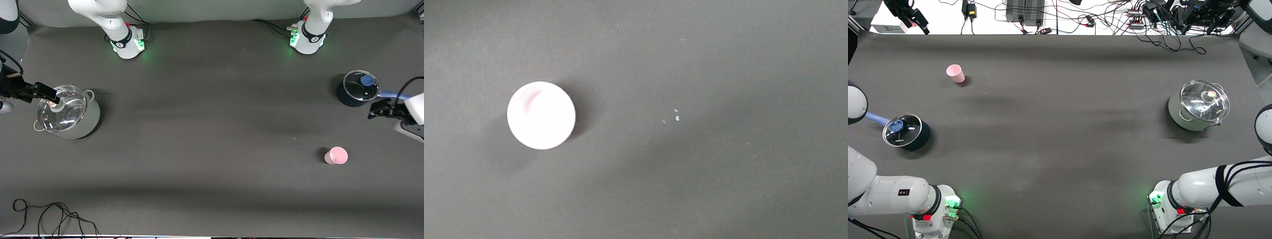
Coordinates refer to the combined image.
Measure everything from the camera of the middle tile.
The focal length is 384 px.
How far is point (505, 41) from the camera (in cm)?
50.0
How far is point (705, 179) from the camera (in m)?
0.553
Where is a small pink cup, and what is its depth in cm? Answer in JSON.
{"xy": [541, 115], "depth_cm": 51.7}
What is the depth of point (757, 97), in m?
0.535
